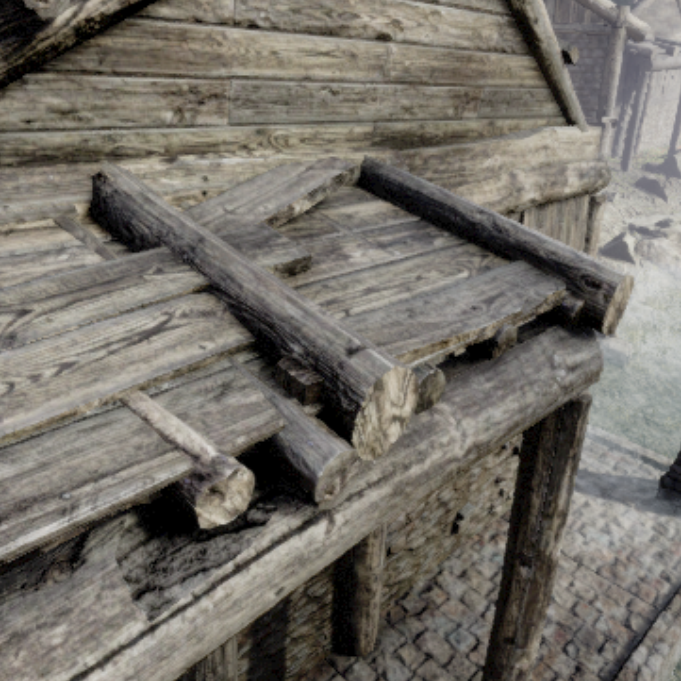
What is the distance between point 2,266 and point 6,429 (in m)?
1.20

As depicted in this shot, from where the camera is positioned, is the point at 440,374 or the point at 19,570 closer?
the point at 19,570

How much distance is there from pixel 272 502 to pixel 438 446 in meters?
0.98

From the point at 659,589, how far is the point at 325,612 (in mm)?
5084

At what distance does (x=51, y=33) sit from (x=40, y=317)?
1565 millimetres

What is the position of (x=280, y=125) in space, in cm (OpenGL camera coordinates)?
(-45, 157, -449)

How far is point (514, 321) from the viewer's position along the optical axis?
3561mm

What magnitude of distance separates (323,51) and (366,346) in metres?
2.84

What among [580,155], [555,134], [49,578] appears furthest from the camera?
[580,155]

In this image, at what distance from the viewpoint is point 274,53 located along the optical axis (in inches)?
165

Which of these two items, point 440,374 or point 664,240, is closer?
point 440,374

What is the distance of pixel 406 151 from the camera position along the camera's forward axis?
5.54 metres

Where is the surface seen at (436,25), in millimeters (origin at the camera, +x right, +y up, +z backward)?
(796, 2612, -5156)

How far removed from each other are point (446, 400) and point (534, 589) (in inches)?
106

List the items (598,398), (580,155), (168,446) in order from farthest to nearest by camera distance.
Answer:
(598,398)
(580,155)
(168,446)

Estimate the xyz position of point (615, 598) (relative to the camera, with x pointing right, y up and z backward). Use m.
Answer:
(3.88, -3.66, -8.45)

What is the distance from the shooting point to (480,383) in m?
3.32

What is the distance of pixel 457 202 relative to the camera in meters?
4.59

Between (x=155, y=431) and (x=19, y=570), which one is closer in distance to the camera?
(x=19, y=570)

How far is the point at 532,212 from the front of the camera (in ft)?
24.0

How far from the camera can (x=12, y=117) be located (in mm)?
3222

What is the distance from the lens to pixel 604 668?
7402 millimetres

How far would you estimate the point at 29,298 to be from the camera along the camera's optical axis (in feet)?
8.53
